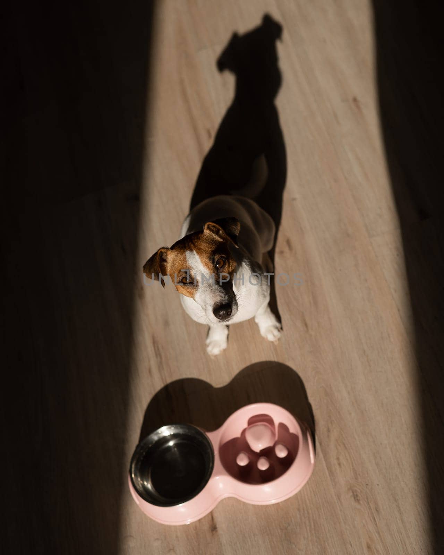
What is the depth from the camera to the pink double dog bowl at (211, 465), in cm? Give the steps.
Edges: (129, 486), (313, 442)
Physical size across the line of sight: about 30.5 cm
Size in pixels = sqrt((313 - 129)^2 + (486 - 442)^2) = 189 px
Focal length: about 1170 px
Distance from the camera = focal length * physical size / size in pixels = 1170 * 30.5 / 189 = 188.8 cm
